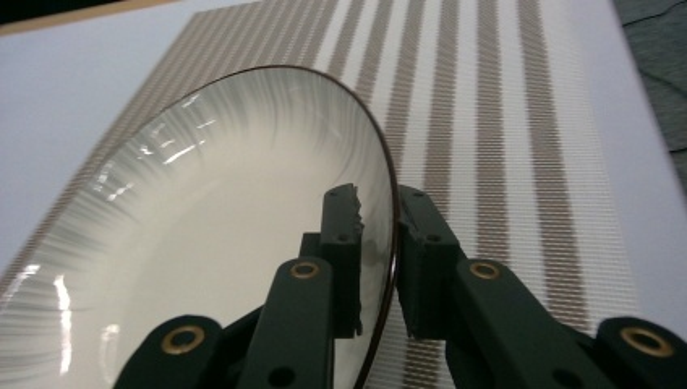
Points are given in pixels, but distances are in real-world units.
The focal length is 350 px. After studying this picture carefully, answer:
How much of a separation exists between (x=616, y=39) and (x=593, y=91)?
0.132 ft

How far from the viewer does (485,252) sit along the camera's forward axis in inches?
5.29

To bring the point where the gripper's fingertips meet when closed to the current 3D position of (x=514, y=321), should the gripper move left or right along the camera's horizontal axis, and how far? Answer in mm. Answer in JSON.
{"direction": "right", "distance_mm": 18}

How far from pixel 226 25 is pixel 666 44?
4.048 feet

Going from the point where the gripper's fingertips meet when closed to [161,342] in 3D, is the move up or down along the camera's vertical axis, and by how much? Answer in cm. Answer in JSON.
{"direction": "down", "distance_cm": 1.7}

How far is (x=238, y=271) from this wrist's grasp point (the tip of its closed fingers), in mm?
71

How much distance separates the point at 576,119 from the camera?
0.157m

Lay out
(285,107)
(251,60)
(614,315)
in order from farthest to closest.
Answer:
1. (251,60)
2. (285,107)
3. (614,315)

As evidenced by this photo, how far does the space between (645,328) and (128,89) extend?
33.6 centimetres

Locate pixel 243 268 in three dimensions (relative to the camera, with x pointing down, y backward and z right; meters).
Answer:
(0.032, -0.152, -0.042)

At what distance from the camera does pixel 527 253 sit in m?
0.130

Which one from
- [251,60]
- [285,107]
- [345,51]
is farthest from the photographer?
[251,60]

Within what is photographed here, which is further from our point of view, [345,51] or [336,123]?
[345,51]

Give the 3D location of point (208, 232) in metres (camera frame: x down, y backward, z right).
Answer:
(0.019, -0.170, -0.065)

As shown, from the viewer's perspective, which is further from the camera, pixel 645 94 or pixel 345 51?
pixel 345 51

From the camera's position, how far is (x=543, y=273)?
0.409 ft

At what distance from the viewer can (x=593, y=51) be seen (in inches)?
6.96

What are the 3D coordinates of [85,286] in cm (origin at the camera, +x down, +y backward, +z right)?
(4.4, -16.5, -12.1)

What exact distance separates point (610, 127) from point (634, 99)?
2.0 cm

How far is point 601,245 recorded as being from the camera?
0.410ft

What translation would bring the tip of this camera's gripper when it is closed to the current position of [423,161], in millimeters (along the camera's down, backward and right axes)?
(-22, -54, 30)

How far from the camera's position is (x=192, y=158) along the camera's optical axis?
184 millimetres

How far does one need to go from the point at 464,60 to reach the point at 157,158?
0.571ft

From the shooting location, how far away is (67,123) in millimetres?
280

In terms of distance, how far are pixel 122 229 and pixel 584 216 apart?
0.208 m

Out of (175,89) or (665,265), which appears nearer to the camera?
(665,265)

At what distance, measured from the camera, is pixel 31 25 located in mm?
494
